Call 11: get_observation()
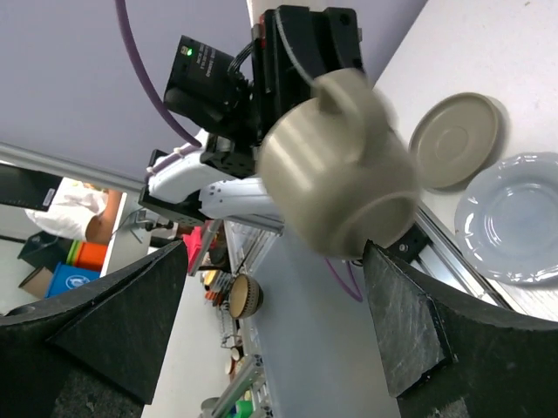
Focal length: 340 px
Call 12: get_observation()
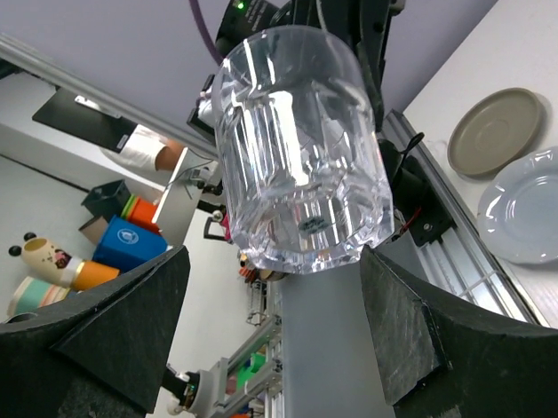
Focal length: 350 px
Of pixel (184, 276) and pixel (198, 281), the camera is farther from pixel (198, 281).
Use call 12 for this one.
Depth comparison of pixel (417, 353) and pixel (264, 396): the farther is pixel (264, 396).
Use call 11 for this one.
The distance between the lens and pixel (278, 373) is 735 mm.
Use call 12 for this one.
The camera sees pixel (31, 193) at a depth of 3327 mm.
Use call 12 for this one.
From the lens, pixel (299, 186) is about 131 mm away.
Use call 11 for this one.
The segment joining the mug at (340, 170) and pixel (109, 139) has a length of 681 mm.
